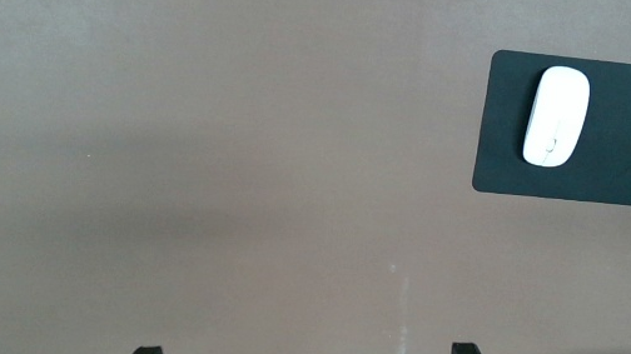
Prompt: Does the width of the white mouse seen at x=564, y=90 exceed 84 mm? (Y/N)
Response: N.

